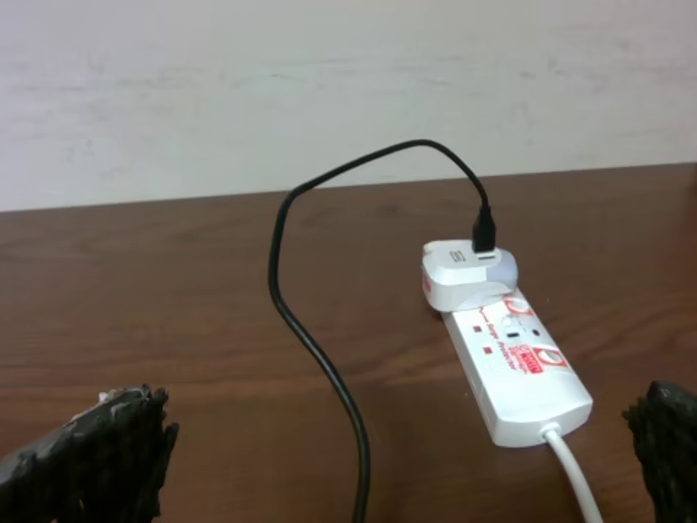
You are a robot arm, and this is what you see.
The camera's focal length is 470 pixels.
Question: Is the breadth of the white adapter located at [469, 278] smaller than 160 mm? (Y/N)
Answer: Y.

